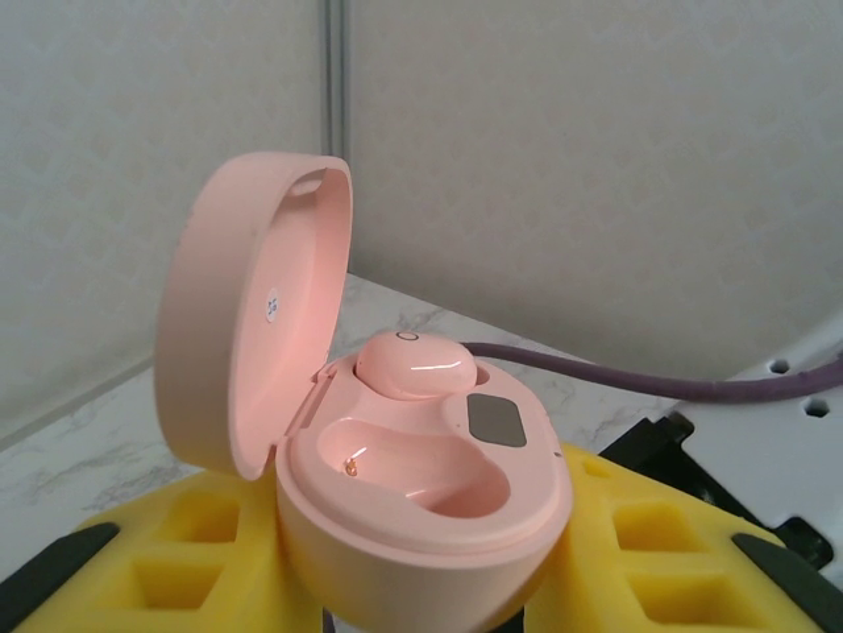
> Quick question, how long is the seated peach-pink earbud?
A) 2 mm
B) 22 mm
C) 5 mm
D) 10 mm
B) 22 mm
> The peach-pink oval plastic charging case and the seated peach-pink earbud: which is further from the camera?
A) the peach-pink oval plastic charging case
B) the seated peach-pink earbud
B) the seated peach-pink earbud
